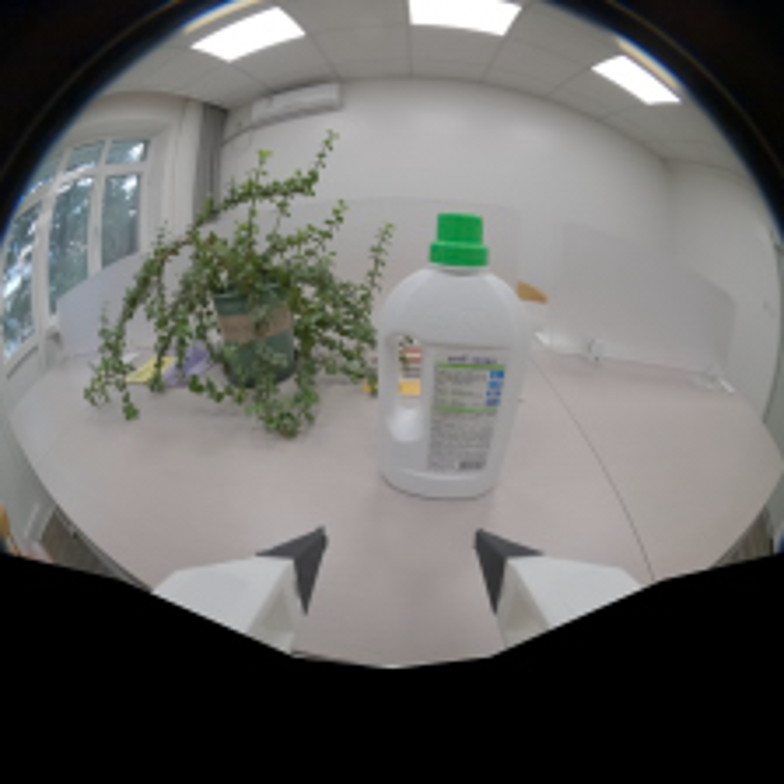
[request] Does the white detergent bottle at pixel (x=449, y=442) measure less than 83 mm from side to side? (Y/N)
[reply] N
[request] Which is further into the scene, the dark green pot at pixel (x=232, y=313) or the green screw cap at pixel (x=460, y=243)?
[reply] The dark green pot is more distant.
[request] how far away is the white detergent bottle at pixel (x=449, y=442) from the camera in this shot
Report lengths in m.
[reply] Close to 0.26 m.
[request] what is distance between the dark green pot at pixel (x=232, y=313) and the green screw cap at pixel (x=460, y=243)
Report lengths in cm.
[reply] ~37 cm
